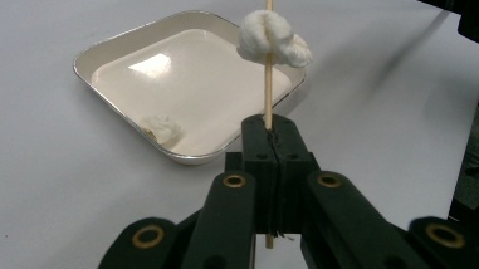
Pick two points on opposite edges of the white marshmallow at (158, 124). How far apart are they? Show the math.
Real size ≈ 2.3 cm
Opposite edges: (149, 116), (173, 138)
Size in pixels = √((173 − 149)² + (138 − 116)²) = 33 px
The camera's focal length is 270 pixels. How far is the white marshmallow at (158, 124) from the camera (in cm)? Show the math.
Distance = focal length × real size ÷ size in pixels = 270 × 2.3 ÷ 33 = 18.8 cm
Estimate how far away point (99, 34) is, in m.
0.272
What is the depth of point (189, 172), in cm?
17.7
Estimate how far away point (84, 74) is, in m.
0.216
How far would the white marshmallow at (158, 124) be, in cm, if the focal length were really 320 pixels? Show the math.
Distance = focal length × real size ÷ size in pixels = 320 × 2.3 ÷ 33 = 22.3 cm
